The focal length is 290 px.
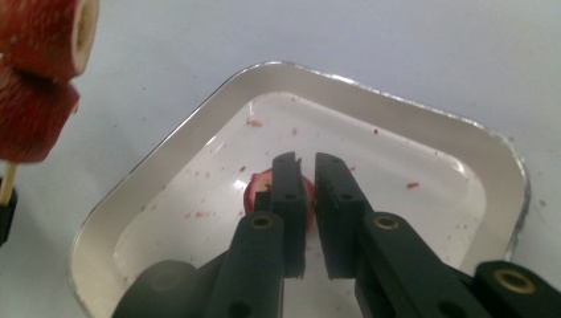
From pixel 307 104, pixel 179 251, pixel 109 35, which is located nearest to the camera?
pixel 179 251

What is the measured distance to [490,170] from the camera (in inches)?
4.44

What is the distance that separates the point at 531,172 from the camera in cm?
11.7

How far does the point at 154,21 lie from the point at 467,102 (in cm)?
27.9

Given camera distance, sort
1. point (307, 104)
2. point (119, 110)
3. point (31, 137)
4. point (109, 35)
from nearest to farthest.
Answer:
1. point (31, 137)
2. point (307, 104)
3. point (119, 110)
4. point (109, 35)

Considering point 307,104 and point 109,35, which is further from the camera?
point 109,35

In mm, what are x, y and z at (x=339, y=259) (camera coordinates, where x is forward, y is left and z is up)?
(75, -15, -26)

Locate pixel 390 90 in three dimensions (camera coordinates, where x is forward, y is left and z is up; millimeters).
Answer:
(160, -62, 38)

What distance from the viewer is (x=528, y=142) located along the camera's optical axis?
12.5 centimetres

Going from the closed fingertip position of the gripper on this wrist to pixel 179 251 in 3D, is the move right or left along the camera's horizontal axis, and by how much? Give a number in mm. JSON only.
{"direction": "left", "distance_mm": 55}

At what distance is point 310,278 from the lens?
0.366 feet

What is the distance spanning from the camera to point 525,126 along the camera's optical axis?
0.424 feet

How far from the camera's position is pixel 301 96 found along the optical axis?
0.553 feet

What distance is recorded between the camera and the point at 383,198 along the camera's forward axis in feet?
0.40

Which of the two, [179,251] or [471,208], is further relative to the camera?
[179,251]

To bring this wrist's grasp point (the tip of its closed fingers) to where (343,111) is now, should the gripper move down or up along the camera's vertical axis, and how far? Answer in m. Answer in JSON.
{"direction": "up", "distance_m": 0.031}

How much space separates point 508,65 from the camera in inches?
5.92

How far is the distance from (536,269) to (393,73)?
11.3 centimetres

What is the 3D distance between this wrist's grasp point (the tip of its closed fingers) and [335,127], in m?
0.05

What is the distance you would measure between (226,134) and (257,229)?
110mm

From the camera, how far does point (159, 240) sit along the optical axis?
0.453 feet

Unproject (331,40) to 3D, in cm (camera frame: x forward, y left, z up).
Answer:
(19.8, -3.5, 8.1)

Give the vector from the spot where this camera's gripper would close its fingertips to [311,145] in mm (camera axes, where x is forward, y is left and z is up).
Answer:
(36, -7, 13)

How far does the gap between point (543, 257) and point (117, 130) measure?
23.5cm

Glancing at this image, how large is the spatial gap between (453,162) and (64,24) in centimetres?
14.2

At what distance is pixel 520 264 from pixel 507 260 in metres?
0.02

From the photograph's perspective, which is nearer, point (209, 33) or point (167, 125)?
point (167, 125)
